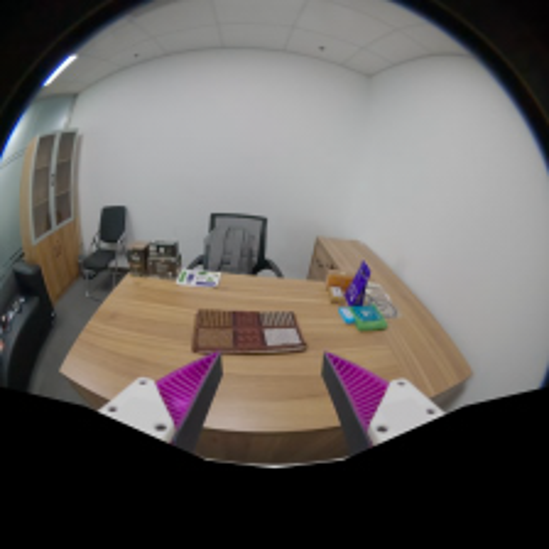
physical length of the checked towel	34.6 cm
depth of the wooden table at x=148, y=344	55.2 cm
